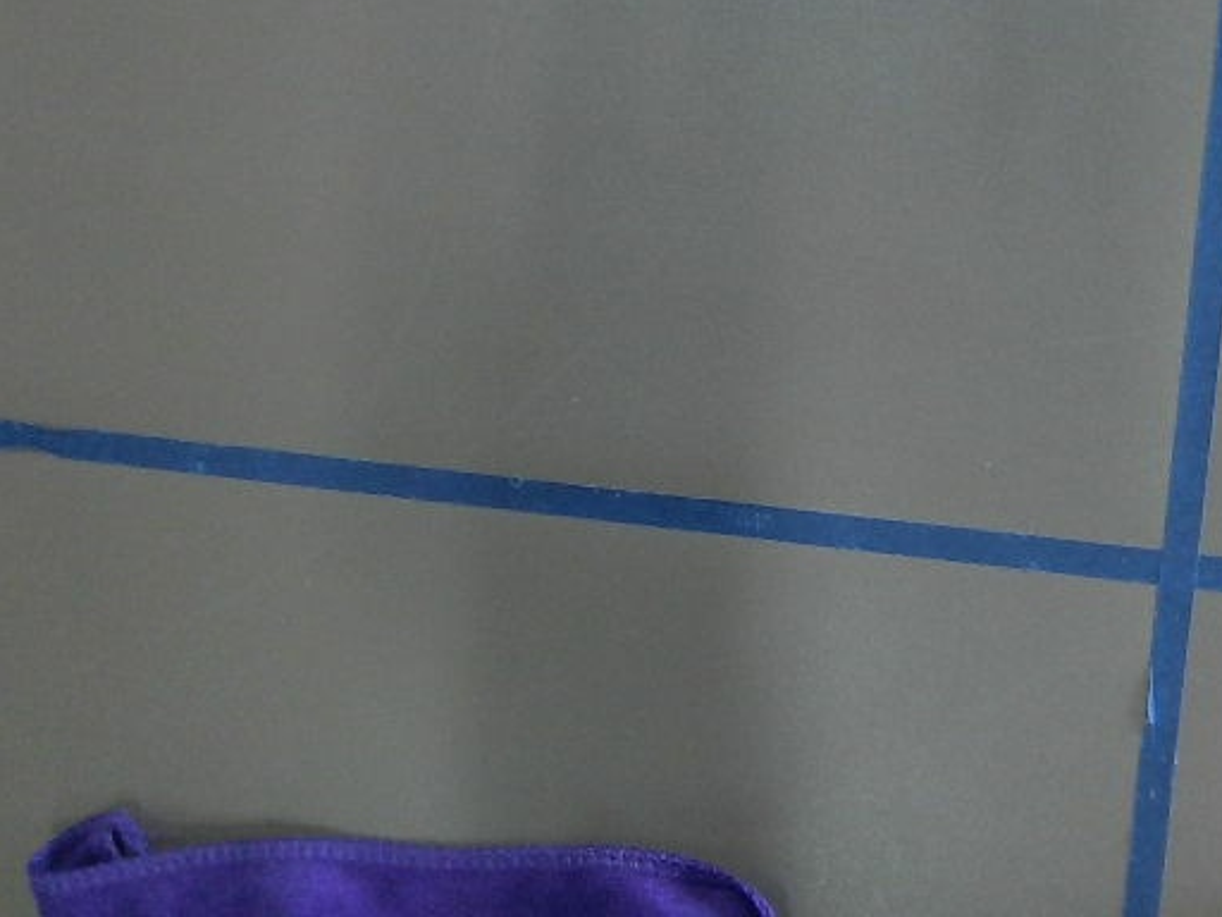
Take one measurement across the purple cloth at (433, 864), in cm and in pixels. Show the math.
Physical span ≈ 20.1 cm
Endpoints: (29, 864), (707, 864)
Apparent span = 707 - 29 = 678 px
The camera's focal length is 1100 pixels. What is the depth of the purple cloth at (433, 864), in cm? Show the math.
Distance = focal length × physical span / apparent span = 1100 × 20.1 / 678 = 32.6 cm
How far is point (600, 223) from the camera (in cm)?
32.7
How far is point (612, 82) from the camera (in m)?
0.327
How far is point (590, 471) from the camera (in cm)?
32.6
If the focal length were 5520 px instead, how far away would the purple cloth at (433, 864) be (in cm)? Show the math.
Distance = focal length × physical span / apparent span = 5520 × 20.1 / 678 = 163.6 cm
